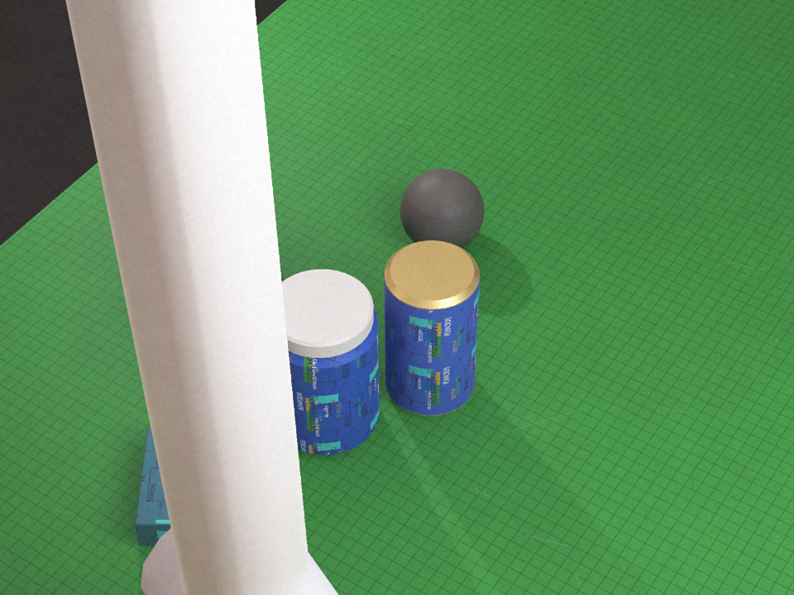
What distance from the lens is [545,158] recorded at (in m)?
1.404

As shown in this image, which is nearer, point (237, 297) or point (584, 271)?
point (237, 297)

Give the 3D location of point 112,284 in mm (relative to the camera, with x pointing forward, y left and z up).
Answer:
(1303, 224, 10)

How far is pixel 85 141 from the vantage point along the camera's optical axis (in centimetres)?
260.8

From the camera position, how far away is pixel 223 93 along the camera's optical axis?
2.004ft

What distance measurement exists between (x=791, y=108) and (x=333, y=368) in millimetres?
553

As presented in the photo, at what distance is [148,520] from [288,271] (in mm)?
273

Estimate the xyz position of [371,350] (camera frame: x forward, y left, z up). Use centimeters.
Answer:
(112.9, 1.7, -3.6)

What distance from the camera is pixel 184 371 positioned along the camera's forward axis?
714 mm

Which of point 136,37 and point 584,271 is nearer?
point 136,37

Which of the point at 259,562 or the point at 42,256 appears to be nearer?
the point at 259,562

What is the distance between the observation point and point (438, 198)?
1279 millimetres

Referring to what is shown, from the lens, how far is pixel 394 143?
1.417 m

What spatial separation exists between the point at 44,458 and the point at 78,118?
5.041 feet

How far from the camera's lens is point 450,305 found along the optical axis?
1.124 meters

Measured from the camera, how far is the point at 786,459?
3.879 ft

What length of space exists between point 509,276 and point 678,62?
0.315 metres
